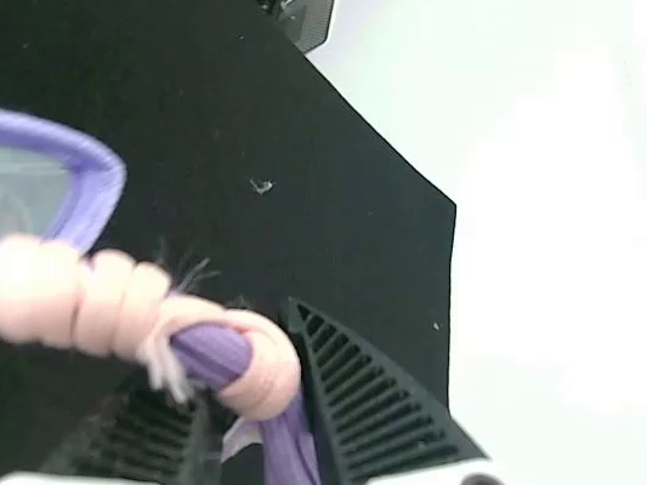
If you measured straight from point (60, 410) to point (486, 119) with a ruler, what would you get?
53.9 cm
Camera distance of point (453, 172)?
65.3 cm
State how much farther from the camera point (446, 33) is than point (60, 410).
44.2 cm
point (486, 119) further than 84 cm from cam
Yes or no?
no
